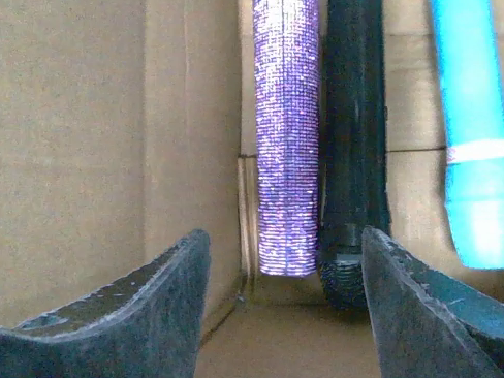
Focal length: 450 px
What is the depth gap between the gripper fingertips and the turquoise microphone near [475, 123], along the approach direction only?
102 millimeters

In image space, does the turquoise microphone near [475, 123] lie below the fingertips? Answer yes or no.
No

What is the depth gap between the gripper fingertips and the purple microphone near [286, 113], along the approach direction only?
116 millimeters

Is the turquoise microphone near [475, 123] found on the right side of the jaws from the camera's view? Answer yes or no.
Yes

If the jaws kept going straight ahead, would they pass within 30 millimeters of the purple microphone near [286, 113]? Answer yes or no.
No

